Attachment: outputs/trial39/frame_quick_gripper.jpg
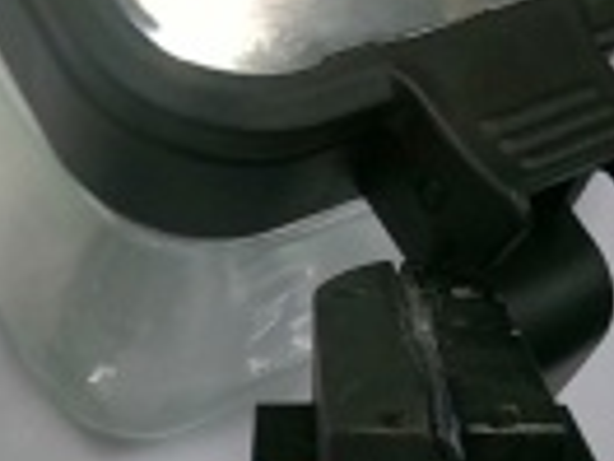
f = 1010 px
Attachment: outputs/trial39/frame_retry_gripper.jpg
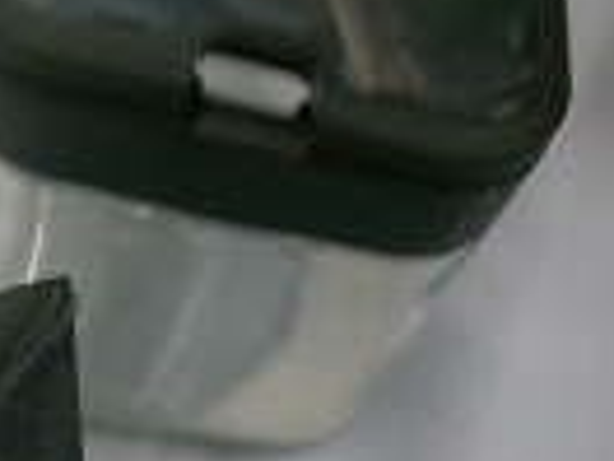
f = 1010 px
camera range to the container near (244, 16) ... 4.6 in
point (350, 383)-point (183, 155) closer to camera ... point (183, 155)
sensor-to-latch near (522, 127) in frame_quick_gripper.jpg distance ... 3.5 in
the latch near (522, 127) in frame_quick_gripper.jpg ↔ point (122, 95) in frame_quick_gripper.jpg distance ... 1.4 in
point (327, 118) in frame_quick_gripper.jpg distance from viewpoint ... 3.8 in
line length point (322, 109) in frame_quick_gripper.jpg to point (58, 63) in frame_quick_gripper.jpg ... 1.0 in
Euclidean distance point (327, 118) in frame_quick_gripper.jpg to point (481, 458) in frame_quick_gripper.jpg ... 1.4 in
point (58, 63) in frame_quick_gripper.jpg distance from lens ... 3.8 in
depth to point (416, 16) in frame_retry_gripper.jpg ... 4.8 in
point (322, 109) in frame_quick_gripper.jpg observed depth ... 3.9 in
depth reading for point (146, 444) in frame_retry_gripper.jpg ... 6.9 in
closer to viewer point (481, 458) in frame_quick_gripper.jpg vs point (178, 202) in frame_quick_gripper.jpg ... point (481, 458) in frame_quick_gripper.jpg
